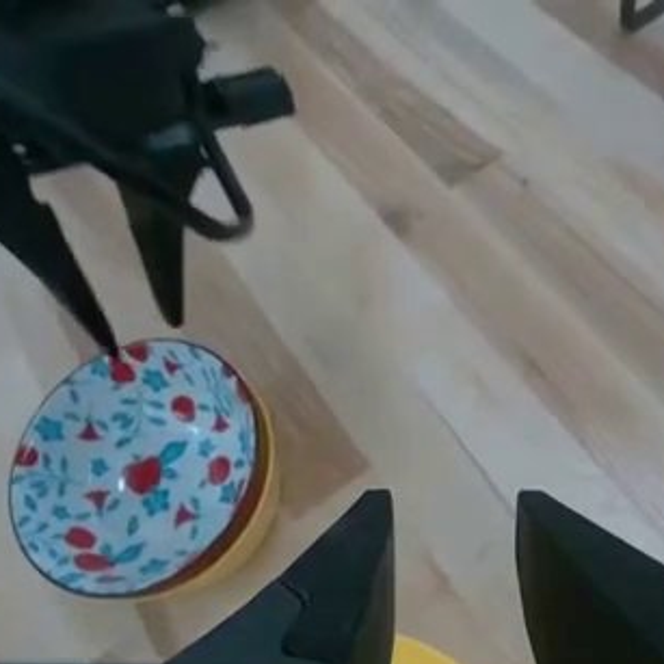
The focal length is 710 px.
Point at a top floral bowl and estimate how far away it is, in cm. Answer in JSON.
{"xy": [137, 450], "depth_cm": 36.2}
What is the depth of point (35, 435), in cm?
33.0
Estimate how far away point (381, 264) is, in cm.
40.1
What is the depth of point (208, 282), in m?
0.42
